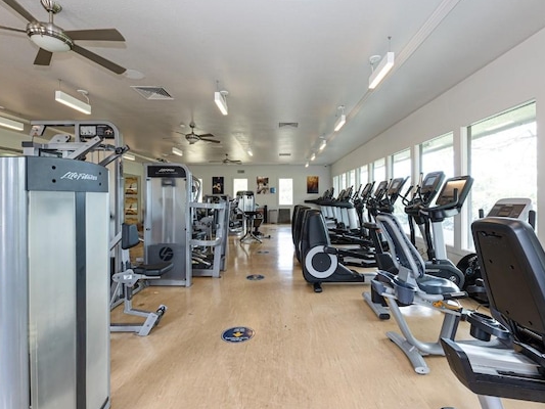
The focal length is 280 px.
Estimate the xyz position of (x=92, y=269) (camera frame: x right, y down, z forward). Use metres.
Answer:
(-0.91, 0.33, 1.48)

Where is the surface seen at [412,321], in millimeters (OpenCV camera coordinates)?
(1472, 1225, 2873)

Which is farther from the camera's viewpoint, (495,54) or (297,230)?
(297,230)

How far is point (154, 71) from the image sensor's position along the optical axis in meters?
4.12

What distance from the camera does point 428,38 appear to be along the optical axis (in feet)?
10.2

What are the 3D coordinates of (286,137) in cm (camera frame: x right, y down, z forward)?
(45, -199, 835)

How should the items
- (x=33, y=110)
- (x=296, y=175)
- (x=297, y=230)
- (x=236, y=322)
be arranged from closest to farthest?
(x=236, y=322) → (x=297, y=230) → (x=33, y=110) → (x=296, y=175)

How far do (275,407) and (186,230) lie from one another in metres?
2.95

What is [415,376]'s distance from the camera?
76.0 inches

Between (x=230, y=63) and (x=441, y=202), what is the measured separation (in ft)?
10.7

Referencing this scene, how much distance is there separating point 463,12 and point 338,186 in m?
10.5

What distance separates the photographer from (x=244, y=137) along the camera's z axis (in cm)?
840

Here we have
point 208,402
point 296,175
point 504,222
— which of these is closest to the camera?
point 504,222

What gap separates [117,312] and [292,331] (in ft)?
6.69

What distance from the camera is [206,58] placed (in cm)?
370

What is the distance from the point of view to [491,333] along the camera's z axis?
1.32 meters

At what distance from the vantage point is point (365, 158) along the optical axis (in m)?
9.03

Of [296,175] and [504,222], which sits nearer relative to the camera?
[504,222]

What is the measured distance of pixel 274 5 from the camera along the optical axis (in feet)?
8.62

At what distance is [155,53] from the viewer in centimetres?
361

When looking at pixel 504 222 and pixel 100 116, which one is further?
pixel 100 116

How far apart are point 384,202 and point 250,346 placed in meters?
3.36

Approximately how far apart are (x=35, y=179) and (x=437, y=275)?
3648mm
